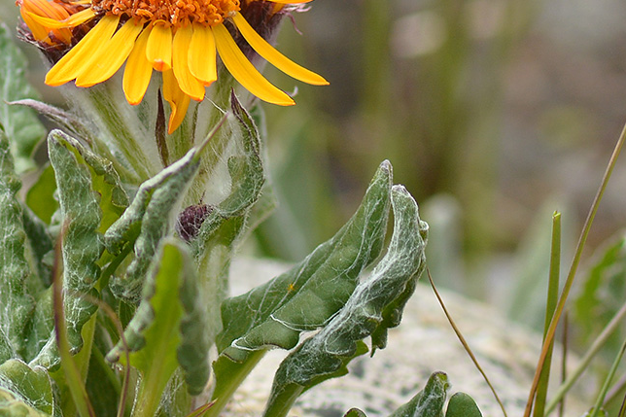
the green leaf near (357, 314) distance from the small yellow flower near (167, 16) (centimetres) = 3.4
